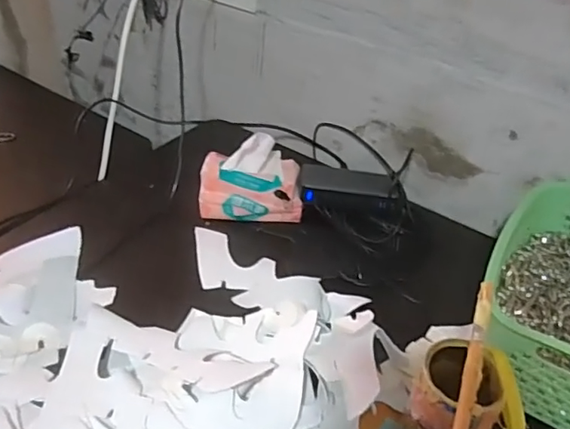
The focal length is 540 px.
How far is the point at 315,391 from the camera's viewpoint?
0.52m

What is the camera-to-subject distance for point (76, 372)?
50.4 cm

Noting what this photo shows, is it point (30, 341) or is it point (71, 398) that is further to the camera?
point (30, 341)

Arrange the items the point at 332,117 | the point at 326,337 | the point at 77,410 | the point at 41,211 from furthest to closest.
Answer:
the point at 332,117 > the point at 41,211 > the point at 326,337 > the point at 77,410

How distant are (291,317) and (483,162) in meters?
0.33

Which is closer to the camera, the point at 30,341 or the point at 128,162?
the point at 30,341

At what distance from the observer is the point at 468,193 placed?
718mm

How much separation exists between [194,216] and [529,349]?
0.42m

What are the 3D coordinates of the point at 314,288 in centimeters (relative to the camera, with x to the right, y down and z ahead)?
(3.2, 8.2, 59.3)

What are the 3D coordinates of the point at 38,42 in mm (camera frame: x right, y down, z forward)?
(-487, -339, 1066)

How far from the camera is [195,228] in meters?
0.69

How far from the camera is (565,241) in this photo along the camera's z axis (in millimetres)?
631

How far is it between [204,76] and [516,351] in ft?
2.09

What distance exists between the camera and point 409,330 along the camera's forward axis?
58.6 cm

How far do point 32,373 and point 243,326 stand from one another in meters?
0.21

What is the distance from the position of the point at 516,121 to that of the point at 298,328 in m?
0.36

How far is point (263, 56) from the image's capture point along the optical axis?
80.5 centimetres

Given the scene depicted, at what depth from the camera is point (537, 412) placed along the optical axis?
0.50 m

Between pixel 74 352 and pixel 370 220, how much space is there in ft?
1.26

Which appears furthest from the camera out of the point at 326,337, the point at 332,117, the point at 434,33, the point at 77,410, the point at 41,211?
the point at 332,117

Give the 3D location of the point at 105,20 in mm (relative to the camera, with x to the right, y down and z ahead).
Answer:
(-319, -346, 961)

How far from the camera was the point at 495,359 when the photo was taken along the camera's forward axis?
0.41 m

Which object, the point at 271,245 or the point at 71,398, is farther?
the point at 271,245
